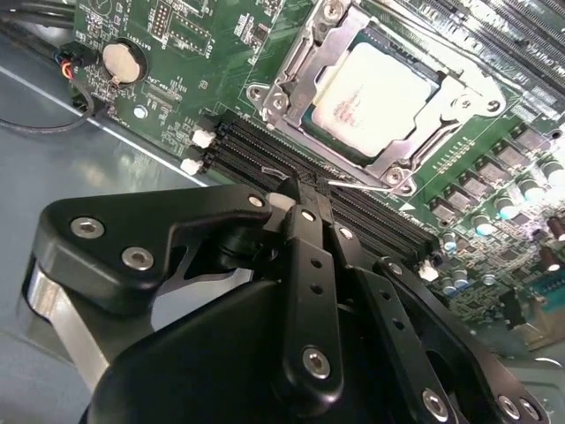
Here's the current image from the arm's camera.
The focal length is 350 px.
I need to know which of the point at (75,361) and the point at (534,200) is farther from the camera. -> The point at (534,200)
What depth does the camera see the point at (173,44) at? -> Approximately 6.7 inches
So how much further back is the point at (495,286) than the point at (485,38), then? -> Approximately 3.1 inches
